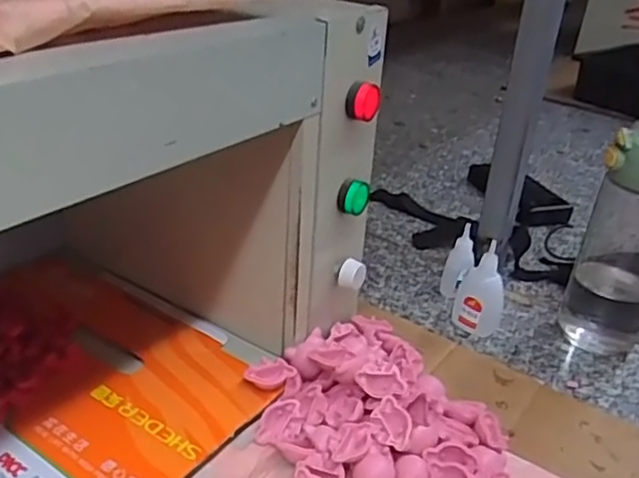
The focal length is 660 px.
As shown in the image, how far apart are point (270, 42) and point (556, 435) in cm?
35.5

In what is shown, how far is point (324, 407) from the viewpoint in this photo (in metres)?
0.49

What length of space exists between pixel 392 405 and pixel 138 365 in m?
0.20

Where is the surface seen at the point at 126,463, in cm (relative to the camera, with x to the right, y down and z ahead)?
(-12.6, 14.7, 43.1)

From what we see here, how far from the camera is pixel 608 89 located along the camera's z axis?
47.19 inches

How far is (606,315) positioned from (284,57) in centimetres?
41.2

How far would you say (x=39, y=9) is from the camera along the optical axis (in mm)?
301

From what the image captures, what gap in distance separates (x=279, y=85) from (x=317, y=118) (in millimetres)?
46

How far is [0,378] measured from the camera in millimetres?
481

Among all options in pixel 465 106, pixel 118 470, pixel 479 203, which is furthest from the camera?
pixel 465 106

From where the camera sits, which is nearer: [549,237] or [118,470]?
[118,470]

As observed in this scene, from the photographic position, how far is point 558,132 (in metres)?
1.08

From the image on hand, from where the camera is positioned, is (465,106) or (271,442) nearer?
(271,442)

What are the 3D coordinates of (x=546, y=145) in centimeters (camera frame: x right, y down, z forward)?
(35.5, -14.7, 103.2)

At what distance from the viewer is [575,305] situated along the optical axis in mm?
622

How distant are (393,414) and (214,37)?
0.913 ft

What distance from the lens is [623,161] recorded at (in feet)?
1.71

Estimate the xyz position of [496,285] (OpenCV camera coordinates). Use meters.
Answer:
(0.159, 0.041, 0.592)

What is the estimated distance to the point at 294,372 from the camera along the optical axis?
49.6 centimetres

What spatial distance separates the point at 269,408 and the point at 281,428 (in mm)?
17

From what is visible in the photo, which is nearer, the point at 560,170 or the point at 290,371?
the point at 290,371

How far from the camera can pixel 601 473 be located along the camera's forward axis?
0.47 metres

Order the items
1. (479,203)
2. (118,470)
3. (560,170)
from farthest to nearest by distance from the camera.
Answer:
(560,170) → (479,203) → (118,470)
